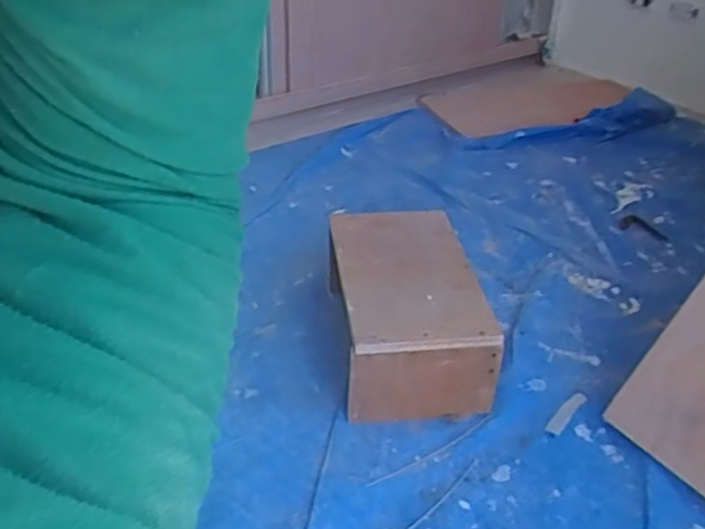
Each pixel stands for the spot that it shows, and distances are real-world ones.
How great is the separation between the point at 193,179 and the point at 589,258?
1.448 metres

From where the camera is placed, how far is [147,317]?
0.244 meters

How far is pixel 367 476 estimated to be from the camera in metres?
1.055

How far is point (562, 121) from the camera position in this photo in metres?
2.323

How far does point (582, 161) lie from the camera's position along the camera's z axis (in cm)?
202.3

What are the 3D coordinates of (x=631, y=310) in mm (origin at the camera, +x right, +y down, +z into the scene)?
(570, 94, 1457)

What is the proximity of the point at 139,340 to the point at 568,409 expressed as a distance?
1079 millimetres

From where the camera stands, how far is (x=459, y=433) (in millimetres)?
1155

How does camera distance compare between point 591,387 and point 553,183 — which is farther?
point 553,183

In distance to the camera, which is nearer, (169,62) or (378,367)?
(169,62)

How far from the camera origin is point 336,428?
1.134m

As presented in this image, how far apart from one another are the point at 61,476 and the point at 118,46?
0.131 meters

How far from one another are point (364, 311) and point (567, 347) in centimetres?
44.5

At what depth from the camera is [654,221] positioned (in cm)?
178.5

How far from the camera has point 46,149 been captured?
256 millimetres

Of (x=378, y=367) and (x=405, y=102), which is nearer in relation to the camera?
(x=378, y=367)

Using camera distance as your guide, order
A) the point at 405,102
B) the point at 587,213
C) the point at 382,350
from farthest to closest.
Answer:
the point at 405,102, the point at 587,213, the point at 382,350

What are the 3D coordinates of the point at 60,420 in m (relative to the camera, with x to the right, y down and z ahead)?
(-0.087, 0.047, 0.214)

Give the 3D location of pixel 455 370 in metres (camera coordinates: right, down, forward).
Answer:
(0.160, 0.164, 1.112)

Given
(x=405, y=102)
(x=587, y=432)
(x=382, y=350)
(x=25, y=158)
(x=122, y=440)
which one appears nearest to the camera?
(x=122, y=440)

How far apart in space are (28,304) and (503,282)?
4.431ft

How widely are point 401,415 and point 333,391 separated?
4.75 inches

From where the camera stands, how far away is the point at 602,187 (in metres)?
1.896
